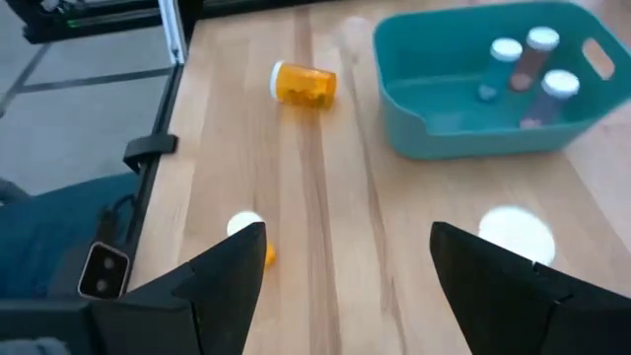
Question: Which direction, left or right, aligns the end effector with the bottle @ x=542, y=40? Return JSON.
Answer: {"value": "right"}

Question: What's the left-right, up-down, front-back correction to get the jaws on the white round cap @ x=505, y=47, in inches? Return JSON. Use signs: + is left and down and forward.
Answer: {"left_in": -6.6, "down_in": -2.6, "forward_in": 9.1}

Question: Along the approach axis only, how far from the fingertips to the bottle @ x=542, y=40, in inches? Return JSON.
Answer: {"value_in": 9.2}

